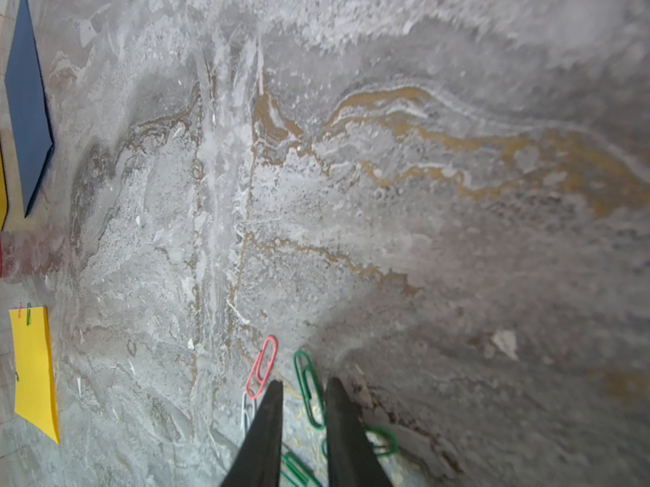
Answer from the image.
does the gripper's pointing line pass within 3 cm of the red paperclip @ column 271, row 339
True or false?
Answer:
True
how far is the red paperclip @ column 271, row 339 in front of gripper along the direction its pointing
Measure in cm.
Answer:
2.4 cm
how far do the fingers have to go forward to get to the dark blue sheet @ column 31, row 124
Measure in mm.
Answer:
286 mm
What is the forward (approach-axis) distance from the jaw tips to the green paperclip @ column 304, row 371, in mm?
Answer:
12 mm
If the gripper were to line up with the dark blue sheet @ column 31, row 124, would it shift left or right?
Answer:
Left
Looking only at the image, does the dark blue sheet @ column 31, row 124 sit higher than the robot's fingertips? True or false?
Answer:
True
